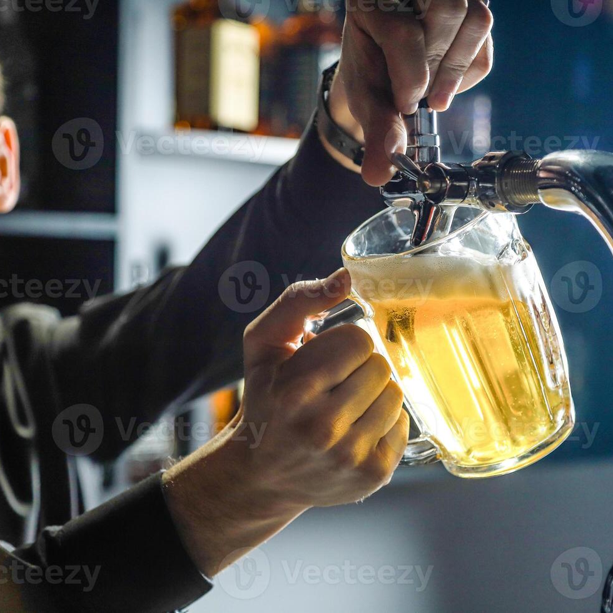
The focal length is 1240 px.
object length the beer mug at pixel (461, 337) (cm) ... 15.5
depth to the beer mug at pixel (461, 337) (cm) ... 64.6
